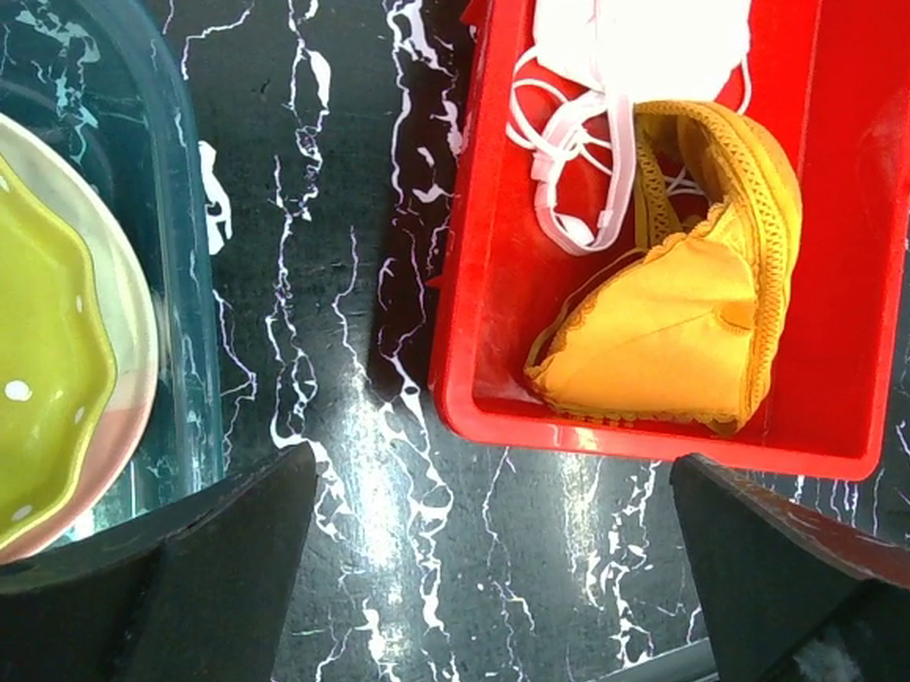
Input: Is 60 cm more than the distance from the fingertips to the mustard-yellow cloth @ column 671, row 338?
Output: yes
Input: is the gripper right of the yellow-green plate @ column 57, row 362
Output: yes
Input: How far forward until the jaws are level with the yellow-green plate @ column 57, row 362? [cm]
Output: 8.0 cm
